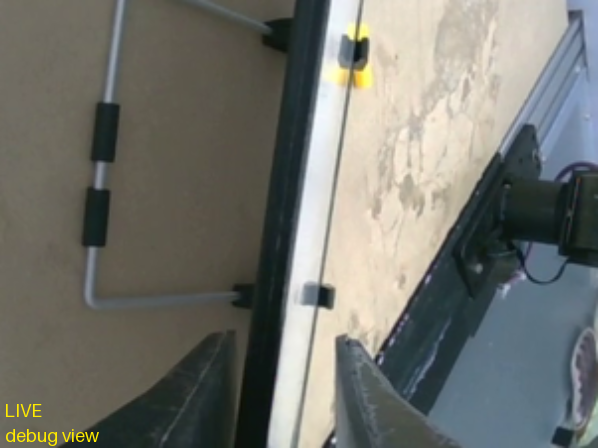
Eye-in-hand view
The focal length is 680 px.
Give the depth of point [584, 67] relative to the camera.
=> 0.854 m
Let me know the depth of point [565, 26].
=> 0.795 m
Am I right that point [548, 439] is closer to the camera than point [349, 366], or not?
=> No
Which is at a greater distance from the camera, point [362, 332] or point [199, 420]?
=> Point [362, 332]
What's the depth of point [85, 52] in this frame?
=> 0.296 m
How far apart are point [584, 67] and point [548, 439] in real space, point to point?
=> 0.518 m
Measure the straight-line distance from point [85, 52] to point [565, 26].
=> 0.664 m
